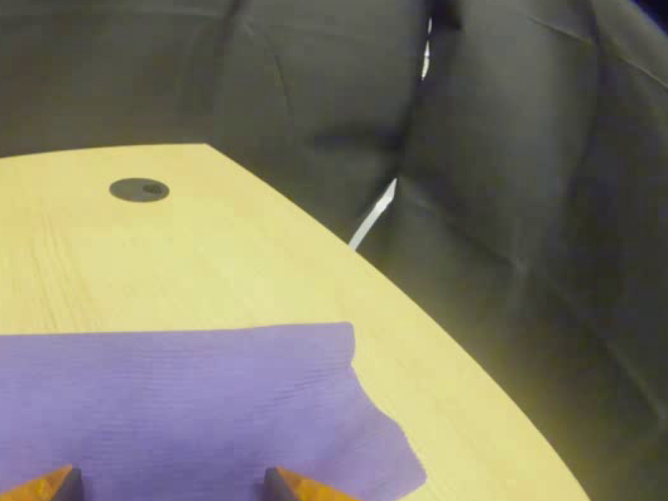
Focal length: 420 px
Which object, the spot at [38, 158] or the spot at [229, 270], has more distance to the camera?
(A) the spot at [229, 270] (B) the spot at [38, 158]
(B)
What's the camera depth reading for the spot at [289, 432]?
(A) 0.157 metres (B) 0.329 metres
(A)
The spot at [289, 432] to the spot at [104, 398], how far?
(A) 0.082 metres (B) 0.022 metres (C) 0.042 metres
(A)
Distance, the spot at [498, 283] to the spot at [403, 487]?
(A) 0.805 metres (B) 0.369 metres (C) 1.758 metres (D) 3.837 metres
(B)
